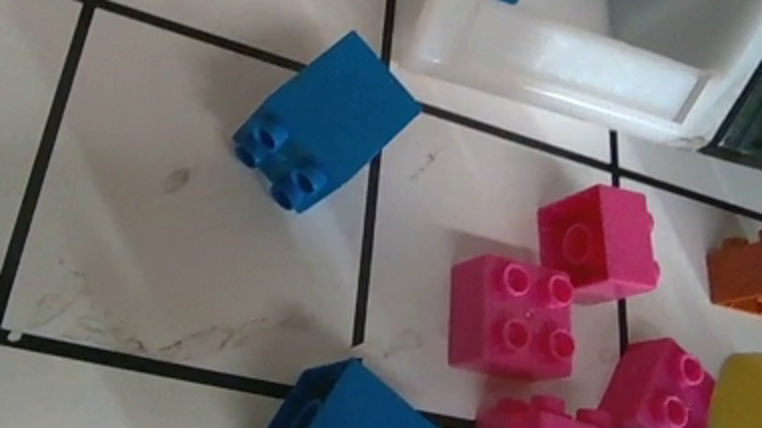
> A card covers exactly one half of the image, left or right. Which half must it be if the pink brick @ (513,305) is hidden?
right
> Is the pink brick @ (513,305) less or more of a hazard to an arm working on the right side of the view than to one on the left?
more
